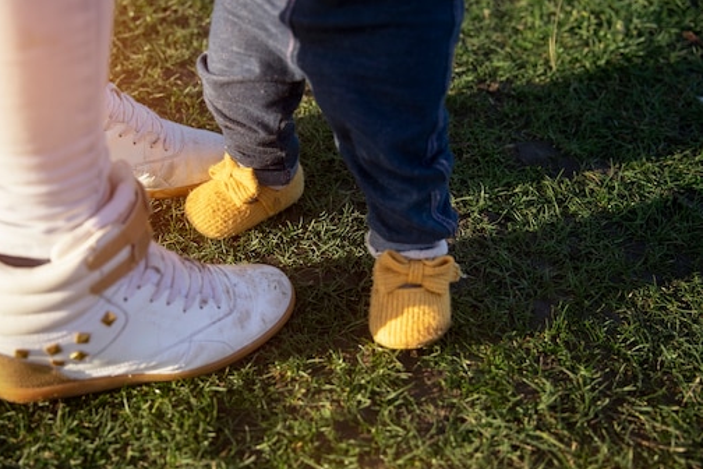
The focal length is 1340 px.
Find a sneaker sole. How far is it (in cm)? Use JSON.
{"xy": [63, 385], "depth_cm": 102.7}
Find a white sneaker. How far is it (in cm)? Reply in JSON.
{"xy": [112, 310], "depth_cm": 98.5}
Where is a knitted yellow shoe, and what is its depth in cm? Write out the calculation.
Position in the image: (236, 200)
Edge pixels: (184, 211), (301, 186)
Size in the image = √((301 - 184)² + (211 - 186)²) = 120 px
Actual size ≈ 10.6 cm
Depth = focal length · actual size / size in the image = 1340 · 10.6 / 120 = 118.4 cm
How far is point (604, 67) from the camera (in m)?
1.419
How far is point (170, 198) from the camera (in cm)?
124.0
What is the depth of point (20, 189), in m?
0.897
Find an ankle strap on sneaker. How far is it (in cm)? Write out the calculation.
Position in the image: (122, 242)
Edge pixels: (95, 293), (147, 196)
Size in the image = √((147 - 95)² + (293 - 196)²) = 110 px
Actual size ≈ 7.9 cm
Depth = focal length · actual size / size in the image = 1340 · 7.9 / 110 = 96.2 cm
